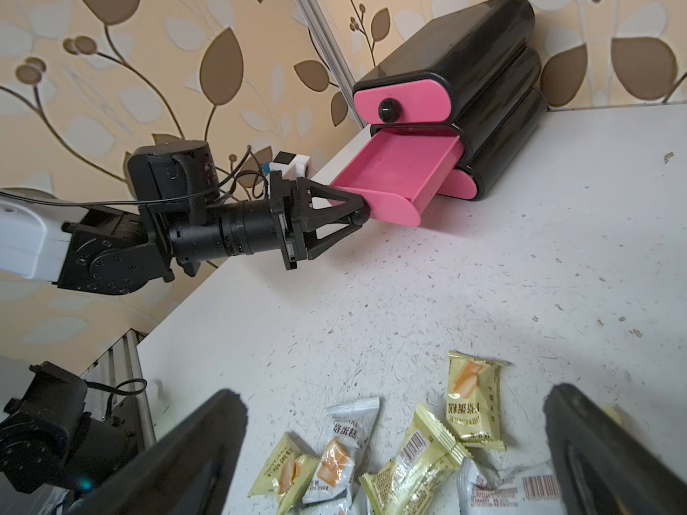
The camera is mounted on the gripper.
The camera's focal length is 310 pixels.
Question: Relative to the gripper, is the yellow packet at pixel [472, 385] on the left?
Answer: no

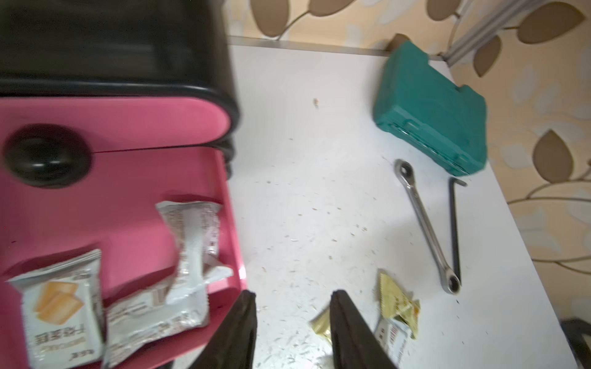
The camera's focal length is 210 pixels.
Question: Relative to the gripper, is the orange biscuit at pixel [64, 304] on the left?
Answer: yes

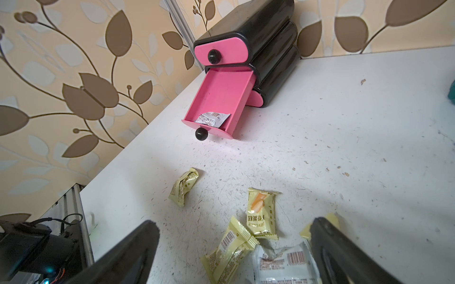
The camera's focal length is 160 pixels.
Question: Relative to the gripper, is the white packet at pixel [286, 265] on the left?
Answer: no

